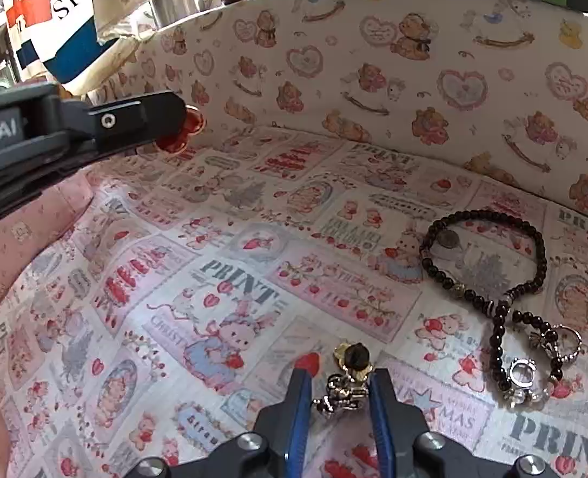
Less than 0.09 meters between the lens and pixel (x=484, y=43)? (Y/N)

N.

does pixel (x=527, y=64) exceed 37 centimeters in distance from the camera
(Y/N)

N.

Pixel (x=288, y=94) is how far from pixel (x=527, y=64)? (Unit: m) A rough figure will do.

They're about 0.20 meters apart.

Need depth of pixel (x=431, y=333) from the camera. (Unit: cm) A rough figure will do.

The camera is 13 centimeters from pixel (x=431, y=333).

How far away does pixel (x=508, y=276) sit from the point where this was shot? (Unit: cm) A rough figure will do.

Roughly 15 centimeters.

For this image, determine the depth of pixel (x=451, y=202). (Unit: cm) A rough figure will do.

20 centimeters, roughly.

